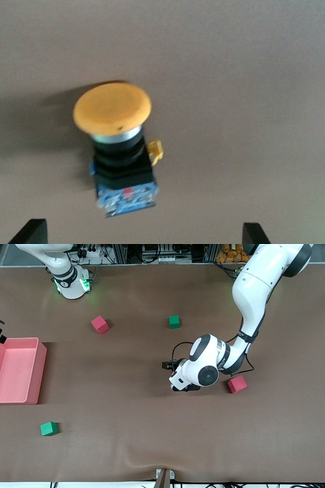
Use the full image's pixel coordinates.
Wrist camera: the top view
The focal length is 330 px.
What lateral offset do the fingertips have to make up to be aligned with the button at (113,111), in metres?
0.016 metres to the left
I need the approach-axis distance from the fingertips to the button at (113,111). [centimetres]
0.8 centimetres
